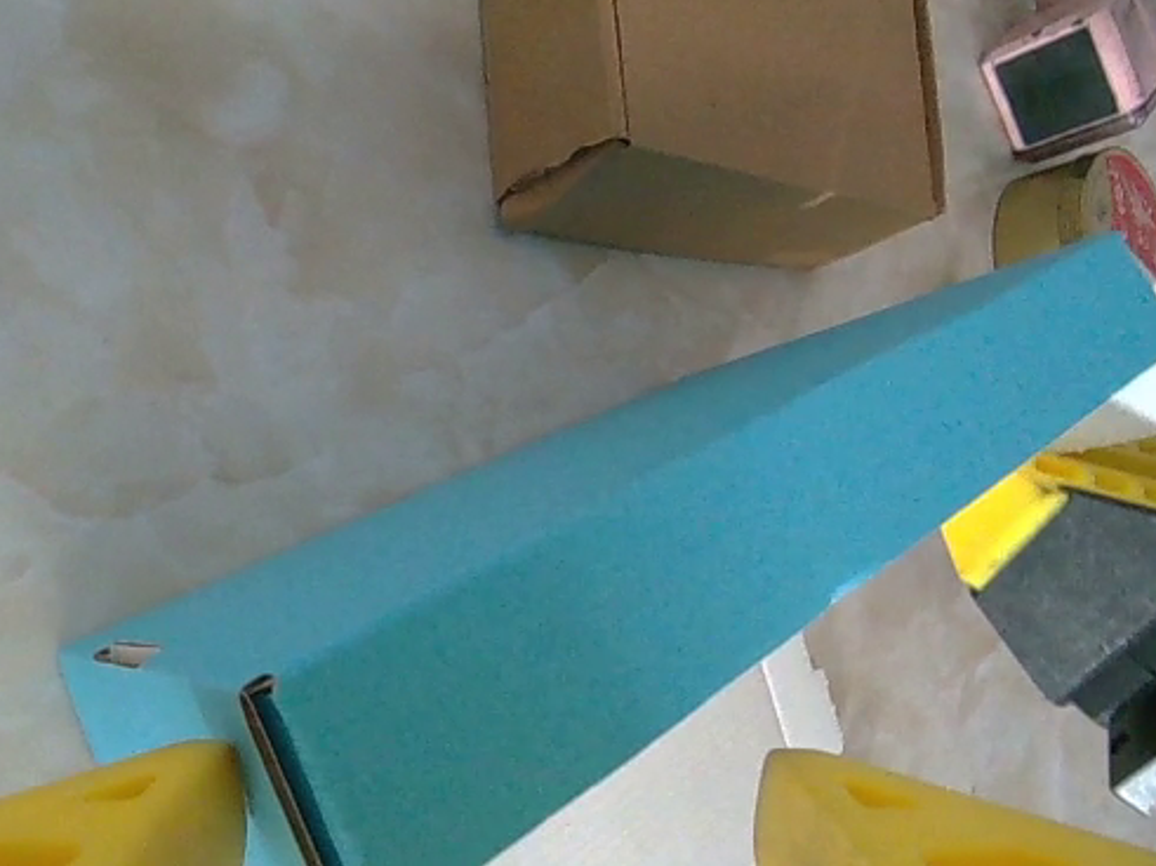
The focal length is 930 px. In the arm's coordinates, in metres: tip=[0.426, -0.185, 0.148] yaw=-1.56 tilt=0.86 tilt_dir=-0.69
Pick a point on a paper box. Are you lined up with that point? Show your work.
Paper box: pixel (432, 671)
Going straight down, the gripper lands at: (500, 792)
Error right in the picture ~ -0.010 m
Error up in the picture ~ 0.012 m
Picture right, in the arm's axes = (cos(yaw), sin(yaw)) = (cos(-1.56), sin(-1.56)) = (0.011, -1.000)
Picture up, in the arm's axes = (-sin(yaw), cos(yaw)) = (1.000, 0.011)
Move = error right * picture right + error up * picture up = -0.010 * (0.011, -1.000) + 0.012 * (1.000, 0.011) = (0.012, 0.010) m
Goal = tip + move = (0.426, -0.185) + (0.012, 0.010) = (0.438, -0.175) m
Distance to move = sqrt(0.012**2 + 0.010**2) = 0.016 m
Lined up (within 0.02 m)? 0.016 < 0.02, so yes
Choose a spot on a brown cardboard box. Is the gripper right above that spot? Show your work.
Brown cardboard box: pixel (709, 48)
Going straight down, the gripper lands at: (500, 792)
Error right in the picture ~ 0.121 m
Error up in the picture ~ 0.165 m
Picture right, in the arm's axes = (cos(yaw), sin(yaw)) = (cos(-1.56), sin(-1.56)) = (0.011, -1.000)
Picture up, in the arm's axes = (-sin(yaw), cos(yaw)) = (1.000, 0.011)
Move = error right * picture right + error up * picture up = 0.121 * (0.011, -1.000) + 0.165 * (1.000, 0.011) = (0.166, -0.119) m
Goal = tip + move = (0.426, -0.185) + (0.166, -0.119) = (0.592, -0.304) m
Distance to move = sqrt(0.166**2 + (-0.119)**2) = 0.204 m
Lined up (within 0.02 m)? 0.204 >= 0.02, so no
